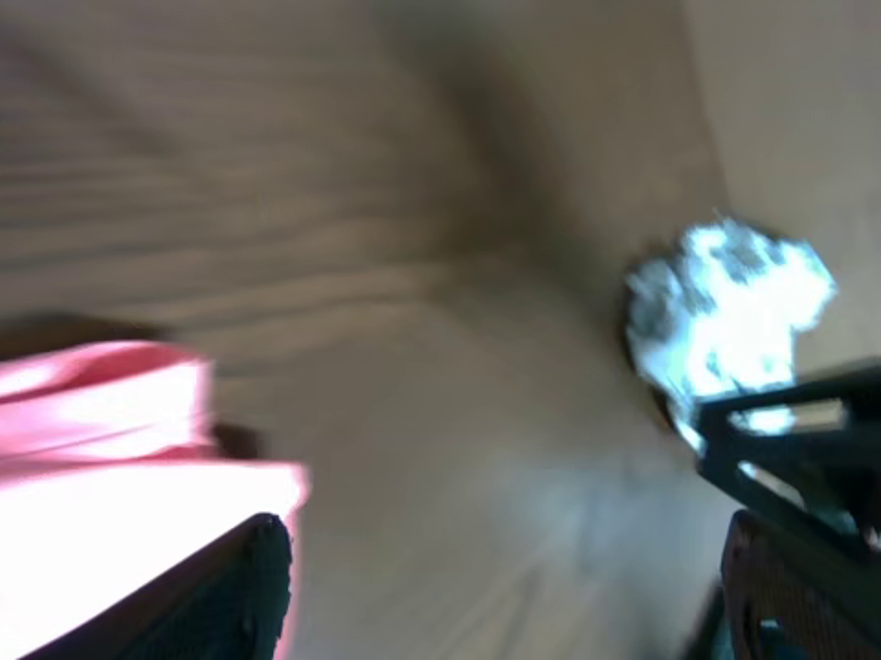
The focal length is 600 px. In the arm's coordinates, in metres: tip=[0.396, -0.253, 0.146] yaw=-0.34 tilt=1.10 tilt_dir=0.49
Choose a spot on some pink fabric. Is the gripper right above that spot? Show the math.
Pink fabric: at (68, 477)
Where the gripper would land: (113, 510)
Error right in the picture: about -0.013 m
Error up in the picture: about 0.010 m
Picture right, in the arm's axes = (cos(yaw), sin(yaw)) = (cos(-0.34), sin(-0.34)) = (0.943, -0.333)
Picture up, in the arm's axes = (-sin(yaw), cos(yaw)) = (0.333, 0.943)
Move = error right * picture right + error up * picture up = -0.013 * (0.943, -0.333) + 0.010 * (0.333, 0.943) = (-0.009, 0.014) m
Goal = tip + move = (0.396, -0.253) + (-0.009, 0.014) = (0.387, -0.239) m
Distance to move = sqrt((-0.009)^2 + 0.014^2) = 0.017 m
Lined up (within 0.02 m)? 0.017 < 0.02, so yes
